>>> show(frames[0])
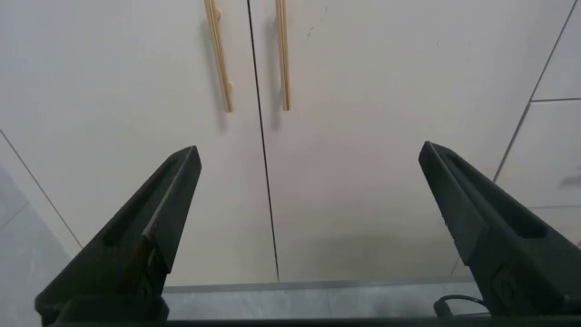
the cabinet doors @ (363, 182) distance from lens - 51.5 cm.
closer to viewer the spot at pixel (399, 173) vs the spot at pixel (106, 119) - The spot at pixel (106, 119).
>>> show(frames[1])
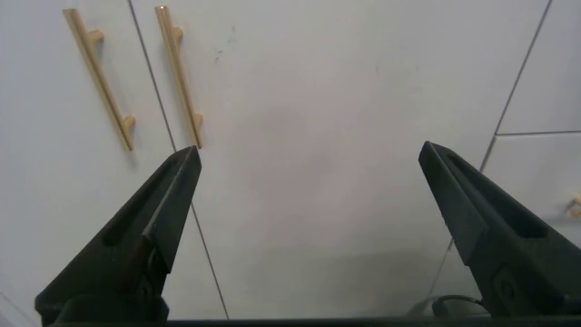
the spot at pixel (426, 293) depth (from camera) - 56.0 cm.
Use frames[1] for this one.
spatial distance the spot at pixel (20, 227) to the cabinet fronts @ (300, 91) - 46.4 cm.
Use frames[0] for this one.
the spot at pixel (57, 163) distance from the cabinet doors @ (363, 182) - 51.7 cm.
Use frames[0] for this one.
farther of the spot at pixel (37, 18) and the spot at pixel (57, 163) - The spot at pixel (57, 163).
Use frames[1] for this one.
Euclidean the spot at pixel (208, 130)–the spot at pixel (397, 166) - 23.9 cm.
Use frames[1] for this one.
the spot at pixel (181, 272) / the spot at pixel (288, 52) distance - 40.8 cm.
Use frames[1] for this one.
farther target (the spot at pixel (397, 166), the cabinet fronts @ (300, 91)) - The spot at pixel (397, 166).
